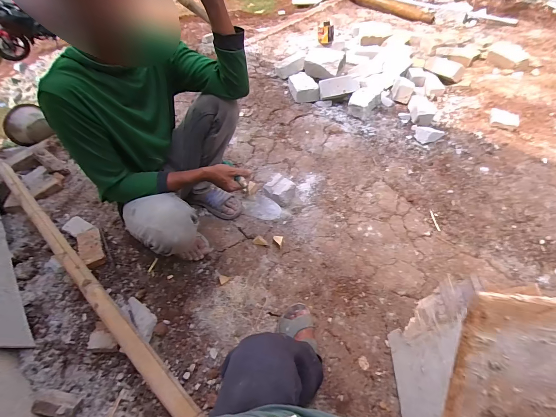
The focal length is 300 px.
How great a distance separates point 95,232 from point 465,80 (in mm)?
1952

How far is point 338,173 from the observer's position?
4.376ft

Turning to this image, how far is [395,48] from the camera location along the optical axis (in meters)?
1.71

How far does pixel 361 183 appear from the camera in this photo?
1.28 meters

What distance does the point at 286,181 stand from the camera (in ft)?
4.07

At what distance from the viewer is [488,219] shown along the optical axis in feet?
3.66

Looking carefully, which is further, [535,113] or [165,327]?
[535,113]

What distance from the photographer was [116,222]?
1.26 metres

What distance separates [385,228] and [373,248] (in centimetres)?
10.3

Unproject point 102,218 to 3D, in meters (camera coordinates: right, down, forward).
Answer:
(-0.756, 0.043, 1.304)

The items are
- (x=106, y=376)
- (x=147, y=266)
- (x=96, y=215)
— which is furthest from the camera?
(x=96, y=215)

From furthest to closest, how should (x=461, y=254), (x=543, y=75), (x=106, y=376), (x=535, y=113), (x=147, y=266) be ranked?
1. (x=543, y=75)
2. (x=535, y=113)
3. (x=147, y=266)
4. (x=461, y=254)
5. (x=106, y=376)

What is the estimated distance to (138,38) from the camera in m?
0.83

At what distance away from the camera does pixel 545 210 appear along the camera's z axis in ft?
3.61

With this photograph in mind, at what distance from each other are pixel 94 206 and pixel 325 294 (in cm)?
105.6

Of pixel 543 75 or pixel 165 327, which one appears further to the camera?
pixel 543 75

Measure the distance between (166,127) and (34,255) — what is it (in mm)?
793

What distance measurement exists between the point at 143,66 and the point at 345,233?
846mm

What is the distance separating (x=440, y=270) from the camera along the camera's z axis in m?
1.00

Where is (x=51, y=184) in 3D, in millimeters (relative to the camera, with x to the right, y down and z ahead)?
(-1059, -115, 1415)

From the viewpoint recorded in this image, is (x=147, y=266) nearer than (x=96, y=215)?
Yes

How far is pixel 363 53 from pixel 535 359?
1.92m

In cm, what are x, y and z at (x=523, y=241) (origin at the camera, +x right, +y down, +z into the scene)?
(84.7, 11.4, 104.1)
